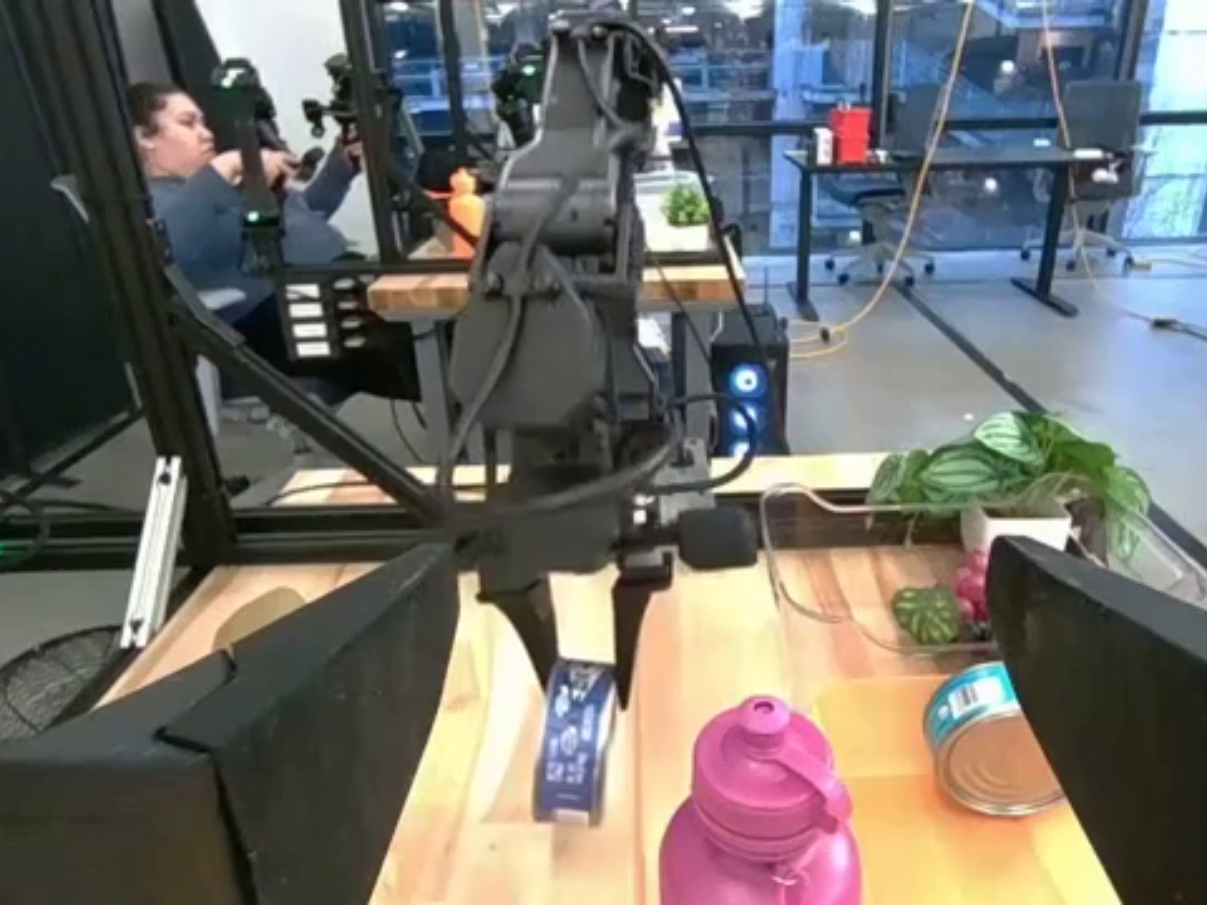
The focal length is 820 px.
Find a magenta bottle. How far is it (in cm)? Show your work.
Pixel: (760, 850)
Opposite edges: (687, 800), (848, 800)
Span in pixels = 848 - 687 = 161 px
Real span ~ 5.2 cm
Depth = focal length * real span / span in pixels = 820 * 5.2 / 161 = 26.5 cm
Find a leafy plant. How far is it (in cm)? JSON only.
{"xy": [1024, 463], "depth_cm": 60.4}
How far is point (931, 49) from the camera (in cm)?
410.1
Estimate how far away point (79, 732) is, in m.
0.061
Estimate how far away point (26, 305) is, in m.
2.770
